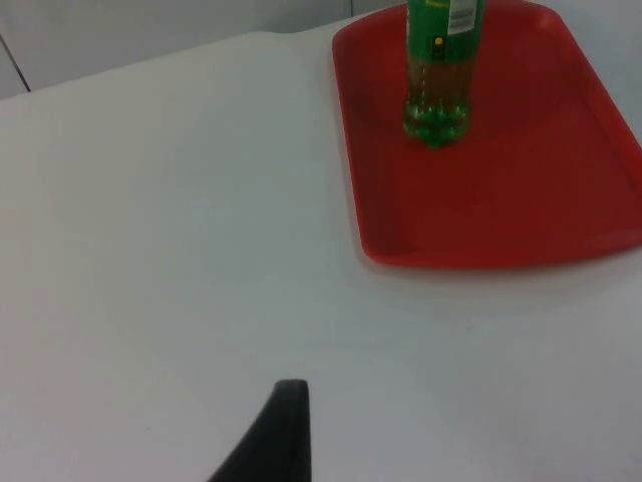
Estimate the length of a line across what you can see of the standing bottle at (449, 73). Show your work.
Real size ≈ 5.5 cm
Edge pixels: (408, 72), (472, 74)
Apparent size = √((472 − 408)² + (74 − 72)²) = 64 px
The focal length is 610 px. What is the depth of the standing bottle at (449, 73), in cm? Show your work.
Distance = focal length × real size ÷ apparent size = 610 × 5.5 ÷ 64 = 52.4 cm
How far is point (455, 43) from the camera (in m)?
0.496
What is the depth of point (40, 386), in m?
0.449
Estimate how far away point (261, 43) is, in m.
0.723
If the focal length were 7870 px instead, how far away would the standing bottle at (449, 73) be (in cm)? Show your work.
Distance = focal length × real size ÷ apparent size = 7870 × 5.5 ÷ 64 = 676.3 cm
